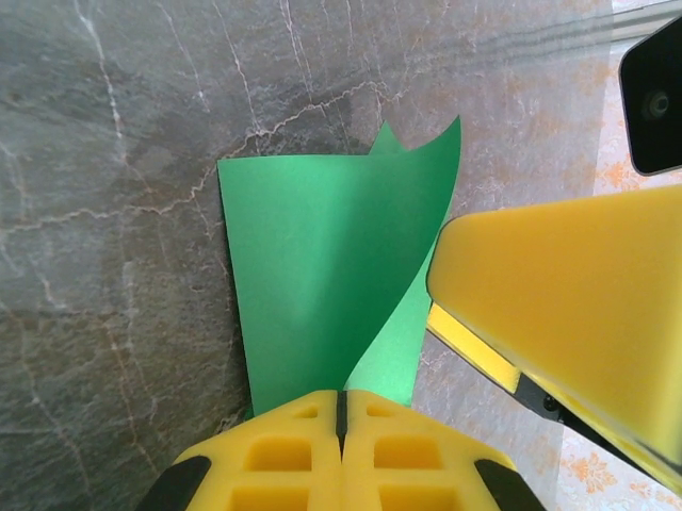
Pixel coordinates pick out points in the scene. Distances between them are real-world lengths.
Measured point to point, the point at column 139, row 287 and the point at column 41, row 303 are 1.5 centimeters apart.
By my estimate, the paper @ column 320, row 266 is 10.1 centimeters from the camera.
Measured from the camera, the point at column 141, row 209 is 7.2 centimeters away.
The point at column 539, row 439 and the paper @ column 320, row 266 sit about 40.9 centimeters from each other.
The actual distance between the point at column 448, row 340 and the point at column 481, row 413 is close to 13.6 centimeters.
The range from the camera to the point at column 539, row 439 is 40.8 centimeters.
